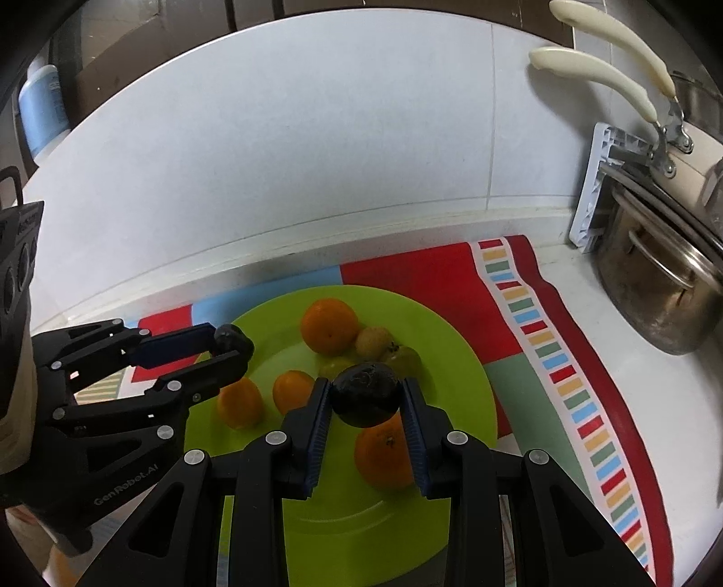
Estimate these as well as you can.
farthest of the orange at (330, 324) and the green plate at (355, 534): The orange.
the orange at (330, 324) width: 3.9 cm.
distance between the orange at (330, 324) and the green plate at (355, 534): 13.2 cm.
